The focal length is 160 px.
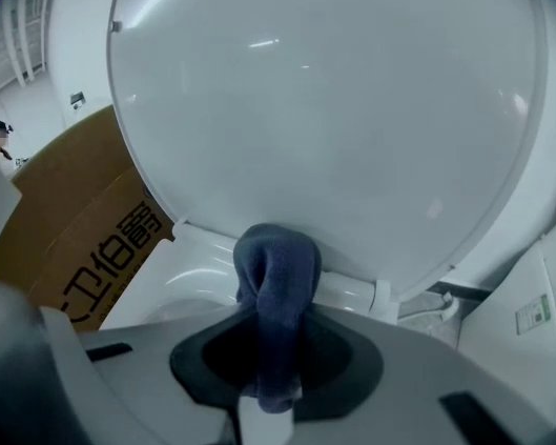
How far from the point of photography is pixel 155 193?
0.707ft

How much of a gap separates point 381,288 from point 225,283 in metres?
0.179

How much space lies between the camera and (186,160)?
146 millimetres

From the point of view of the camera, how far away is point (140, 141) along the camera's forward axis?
0.485 feet

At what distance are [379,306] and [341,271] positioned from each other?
5.6 cm

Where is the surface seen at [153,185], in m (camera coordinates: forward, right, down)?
(0.207, -0.191, -0.057)

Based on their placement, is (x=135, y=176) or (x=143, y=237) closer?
(x=135, y=176)

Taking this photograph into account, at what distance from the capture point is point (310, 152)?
0.315ft

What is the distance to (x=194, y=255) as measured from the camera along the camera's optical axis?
212 millimetres

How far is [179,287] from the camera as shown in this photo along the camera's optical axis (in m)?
0.193

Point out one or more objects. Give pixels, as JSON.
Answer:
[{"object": "dark blue cloth", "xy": [279, 275]}]

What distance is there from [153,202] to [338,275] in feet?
1.260

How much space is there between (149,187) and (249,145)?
0.203 meters

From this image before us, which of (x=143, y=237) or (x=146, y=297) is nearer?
(x=146, y=297)

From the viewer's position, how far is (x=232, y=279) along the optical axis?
0.613ft

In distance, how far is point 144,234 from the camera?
292mm

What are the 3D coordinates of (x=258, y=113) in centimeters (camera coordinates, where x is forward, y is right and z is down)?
(9.0, -1.3, -7.0)

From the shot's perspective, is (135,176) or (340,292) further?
(135,176)
